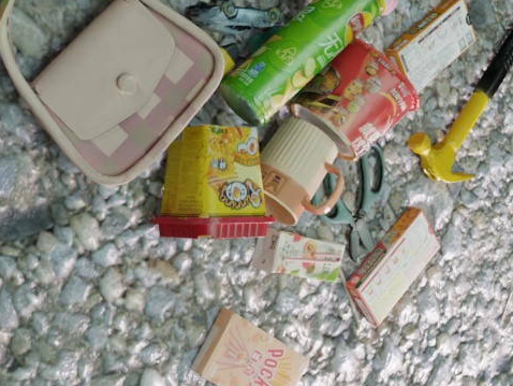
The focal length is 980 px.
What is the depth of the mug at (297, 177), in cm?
118.6
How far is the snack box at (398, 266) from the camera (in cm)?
137.5
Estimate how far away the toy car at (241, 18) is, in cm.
113.9
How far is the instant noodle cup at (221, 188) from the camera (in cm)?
111.2
